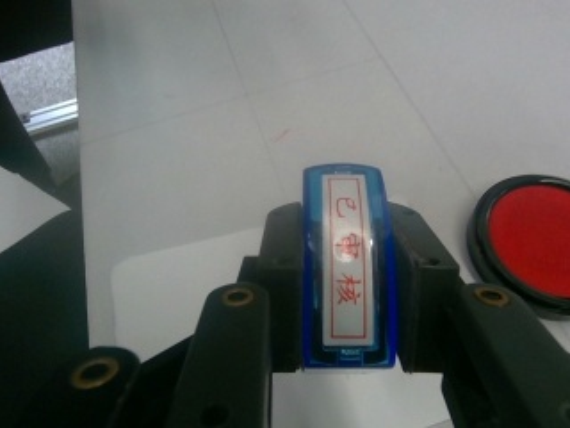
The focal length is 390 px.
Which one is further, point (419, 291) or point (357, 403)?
point (357, 403)

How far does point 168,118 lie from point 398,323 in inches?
8.20

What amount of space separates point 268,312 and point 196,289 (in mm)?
128

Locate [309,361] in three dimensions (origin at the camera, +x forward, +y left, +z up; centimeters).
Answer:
(8.0, -0.5, -3.1)

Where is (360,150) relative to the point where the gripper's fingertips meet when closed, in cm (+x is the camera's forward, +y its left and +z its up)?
(10.5, -2.8, 4.2)

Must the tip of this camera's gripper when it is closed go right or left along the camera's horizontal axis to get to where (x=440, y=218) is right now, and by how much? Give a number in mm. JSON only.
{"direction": "right", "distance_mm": 64}

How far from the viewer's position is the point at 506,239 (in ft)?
0.56

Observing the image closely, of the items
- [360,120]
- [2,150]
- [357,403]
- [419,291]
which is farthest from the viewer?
[2,150]

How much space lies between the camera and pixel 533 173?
0.648 ft

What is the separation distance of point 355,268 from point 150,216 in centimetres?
15.9

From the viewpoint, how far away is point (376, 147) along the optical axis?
216 millimetres

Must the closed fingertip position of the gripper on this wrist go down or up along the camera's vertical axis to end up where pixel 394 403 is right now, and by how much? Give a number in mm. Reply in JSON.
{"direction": "down", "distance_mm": 70}

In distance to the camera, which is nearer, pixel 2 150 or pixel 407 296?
pixel 407 296

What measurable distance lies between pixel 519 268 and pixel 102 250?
200mm

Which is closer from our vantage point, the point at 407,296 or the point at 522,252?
the point at 407,296

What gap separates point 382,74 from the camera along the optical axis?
243 millimetres

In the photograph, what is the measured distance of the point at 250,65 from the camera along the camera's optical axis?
0.26 metres

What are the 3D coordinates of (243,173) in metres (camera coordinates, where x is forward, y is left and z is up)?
(0.218, 0.023, 0.022)

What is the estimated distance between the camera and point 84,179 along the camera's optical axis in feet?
0.75

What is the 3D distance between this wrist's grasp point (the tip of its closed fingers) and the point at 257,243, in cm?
8.8

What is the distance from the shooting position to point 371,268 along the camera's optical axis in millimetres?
78

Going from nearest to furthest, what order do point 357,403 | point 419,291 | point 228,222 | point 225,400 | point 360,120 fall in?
point 225,400
point 419,291
point 357,403
point 228,222
point 360,120

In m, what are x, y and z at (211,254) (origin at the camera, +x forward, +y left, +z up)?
(0.194, 0.036, -0.020)

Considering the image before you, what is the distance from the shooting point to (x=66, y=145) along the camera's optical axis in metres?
1.17

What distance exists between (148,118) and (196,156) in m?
0.05

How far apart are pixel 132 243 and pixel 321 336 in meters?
0.15

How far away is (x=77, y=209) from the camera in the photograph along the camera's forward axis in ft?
0.81
